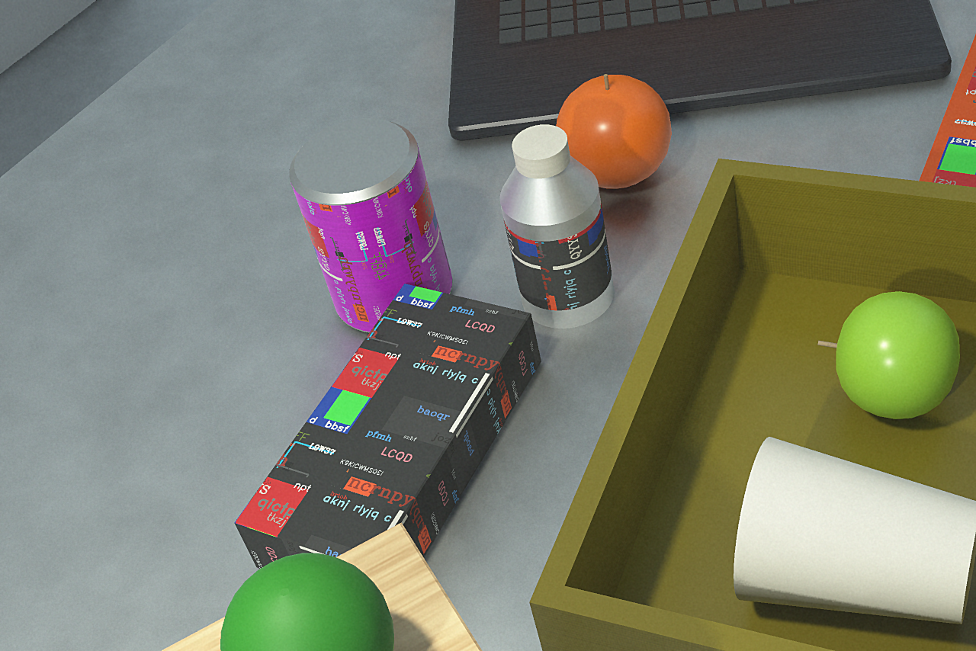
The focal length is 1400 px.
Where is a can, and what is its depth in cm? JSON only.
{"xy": [369, 216], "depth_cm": 76.8}
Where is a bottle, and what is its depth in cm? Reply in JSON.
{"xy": [556, 232], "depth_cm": 76.2}
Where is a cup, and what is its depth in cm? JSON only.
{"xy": [852, 539], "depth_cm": 60.3}
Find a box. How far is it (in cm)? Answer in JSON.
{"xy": [396, 428], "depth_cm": 72.8}
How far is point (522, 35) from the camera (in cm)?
101.1
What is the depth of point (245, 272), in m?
0.899
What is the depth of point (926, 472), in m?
0.698
